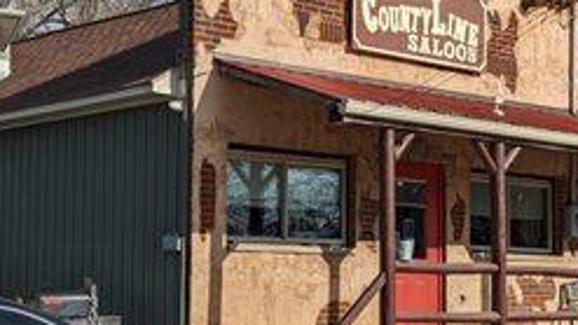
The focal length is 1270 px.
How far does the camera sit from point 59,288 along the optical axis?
1408 centimetres

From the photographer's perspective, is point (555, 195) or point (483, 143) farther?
point (555, 195)

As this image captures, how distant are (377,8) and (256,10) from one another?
179 cm

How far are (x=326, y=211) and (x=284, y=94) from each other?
1582 millimetres

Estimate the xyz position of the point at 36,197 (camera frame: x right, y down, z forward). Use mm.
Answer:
(-2875, 401, 14556)

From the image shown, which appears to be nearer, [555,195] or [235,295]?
[235,295]

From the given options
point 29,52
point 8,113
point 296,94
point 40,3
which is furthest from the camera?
point 40,3

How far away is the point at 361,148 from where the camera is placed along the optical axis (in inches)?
561

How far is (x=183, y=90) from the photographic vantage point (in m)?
12.7

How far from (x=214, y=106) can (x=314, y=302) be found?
242 centimetres

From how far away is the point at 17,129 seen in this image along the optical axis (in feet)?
48.8

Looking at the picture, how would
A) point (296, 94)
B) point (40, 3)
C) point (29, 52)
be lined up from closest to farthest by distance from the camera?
point (296, 94) < point (29, 52) < point (40, 3)

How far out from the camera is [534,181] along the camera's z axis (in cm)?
1668

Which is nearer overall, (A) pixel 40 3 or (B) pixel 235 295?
(B) pixel 235 295

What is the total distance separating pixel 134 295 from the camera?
42.7ft

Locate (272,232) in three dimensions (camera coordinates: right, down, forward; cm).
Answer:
(-17, 75, 1348)

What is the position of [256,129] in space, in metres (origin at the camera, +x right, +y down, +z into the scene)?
(-0.34, -0.34, 13.26)

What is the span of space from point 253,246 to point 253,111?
4.63 feet

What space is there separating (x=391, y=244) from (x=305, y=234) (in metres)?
2.06

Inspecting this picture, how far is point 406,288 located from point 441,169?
1610mm

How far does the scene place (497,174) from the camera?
1276 centimetres

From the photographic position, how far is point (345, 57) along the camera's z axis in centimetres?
1419

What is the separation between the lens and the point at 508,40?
16116 mm
